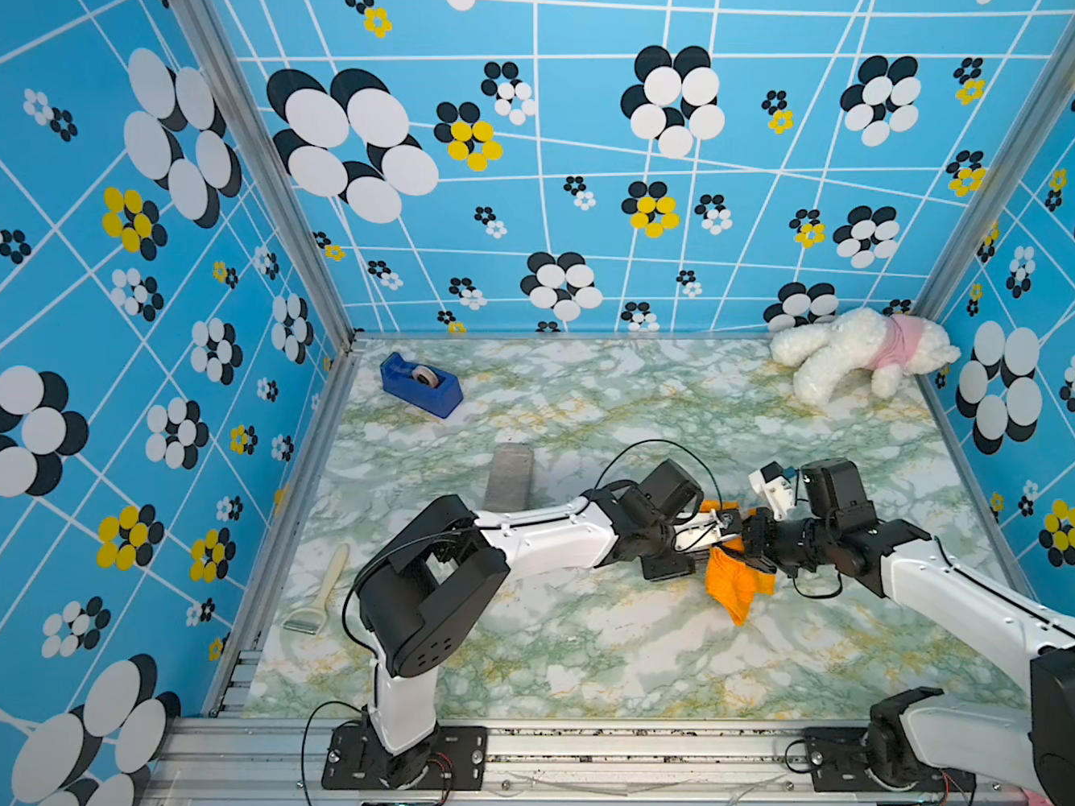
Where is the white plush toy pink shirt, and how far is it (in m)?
(886, 347), 1.081 m
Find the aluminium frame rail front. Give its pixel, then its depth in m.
(548, 784), 0.737 m
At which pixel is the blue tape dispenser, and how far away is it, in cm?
(438, 394), 105.6 cm
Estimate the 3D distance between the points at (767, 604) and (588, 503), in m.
0.398
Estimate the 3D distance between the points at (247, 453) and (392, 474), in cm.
22.4
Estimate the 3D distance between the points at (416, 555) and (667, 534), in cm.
37.1
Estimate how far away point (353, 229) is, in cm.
107.2
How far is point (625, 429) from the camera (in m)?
1.080
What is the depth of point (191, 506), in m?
0.804
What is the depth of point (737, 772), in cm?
74.6
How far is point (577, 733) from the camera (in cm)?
78.5
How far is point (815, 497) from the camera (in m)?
0.719
